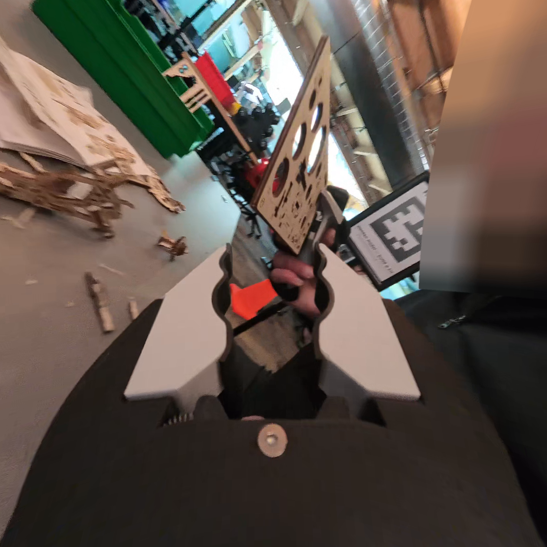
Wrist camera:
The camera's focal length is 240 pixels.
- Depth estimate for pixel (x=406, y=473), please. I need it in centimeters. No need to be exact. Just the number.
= 5
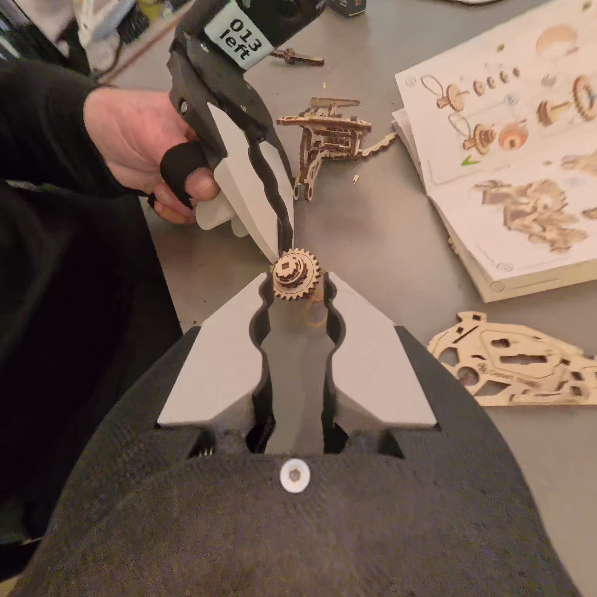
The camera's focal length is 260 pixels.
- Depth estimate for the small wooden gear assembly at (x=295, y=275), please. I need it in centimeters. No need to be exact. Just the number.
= 15
